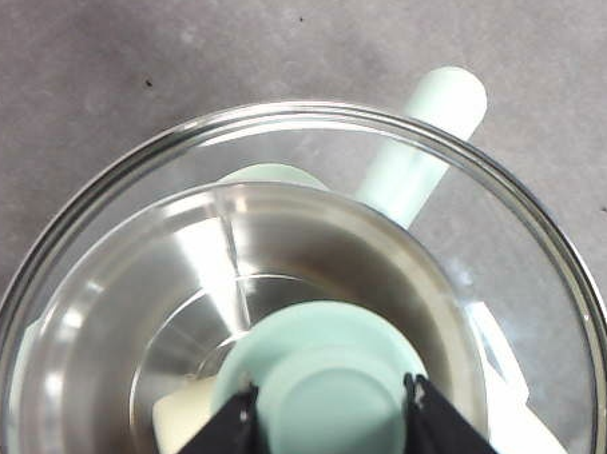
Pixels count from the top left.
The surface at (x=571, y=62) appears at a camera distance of 0.41 m.
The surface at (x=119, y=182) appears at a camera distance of 0.15 m.
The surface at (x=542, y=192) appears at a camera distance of 0.38 m.
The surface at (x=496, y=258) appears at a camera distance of 0.37 m.
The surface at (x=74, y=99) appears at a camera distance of 0.37 m.
